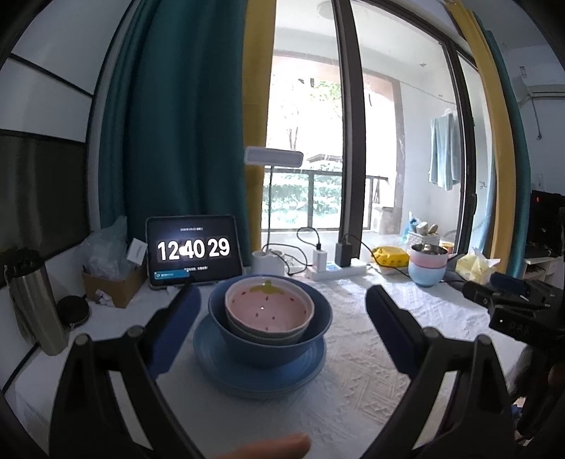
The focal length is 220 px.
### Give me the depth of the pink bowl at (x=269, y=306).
The camera is 329 millimetres from the pink bowl at (x=269, y=306).

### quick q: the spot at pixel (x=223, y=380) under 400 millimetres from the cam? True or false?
True

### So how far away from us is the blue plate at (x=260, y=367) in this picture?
244 millimetres from the camera.

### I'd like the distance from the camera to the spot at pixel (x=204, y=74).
The camera is 462 millimetres from the spot at pixel (x=204, y=74).

